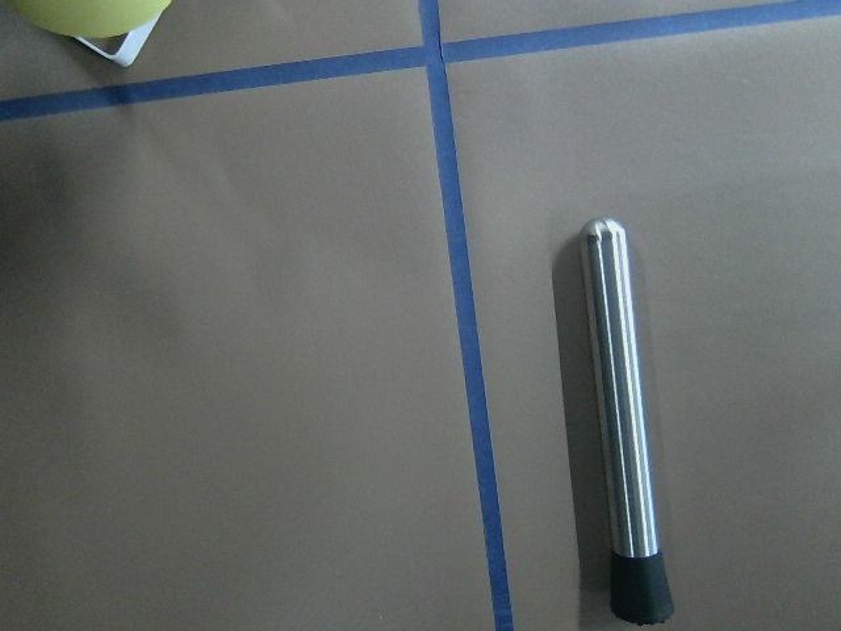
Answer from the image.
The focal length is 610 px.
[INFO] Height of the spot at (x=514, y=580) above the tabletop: 0 cm
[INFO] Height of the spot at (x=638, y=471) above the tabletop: 2 cm
